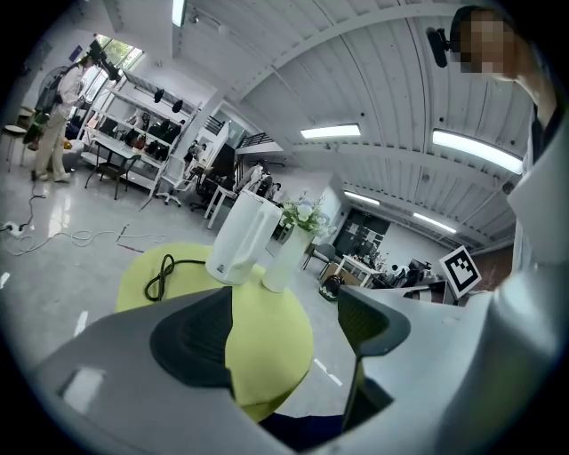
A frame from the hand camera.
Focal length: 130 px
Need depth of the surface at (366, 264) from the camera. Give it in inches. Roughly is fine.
It's about 109 in away.
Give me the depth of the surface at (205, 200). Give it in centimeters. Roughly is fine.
The depth is 279 cm.
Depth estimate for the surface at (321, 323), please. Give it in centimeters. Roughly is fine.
129 cm or so.
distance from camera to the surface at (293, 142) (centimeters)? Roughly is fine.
345 cm.
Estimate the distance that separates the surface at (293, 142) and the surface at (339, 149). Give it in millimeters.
It's about 1472 mm.
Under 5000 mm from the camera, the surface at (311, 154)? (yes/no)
Yes.
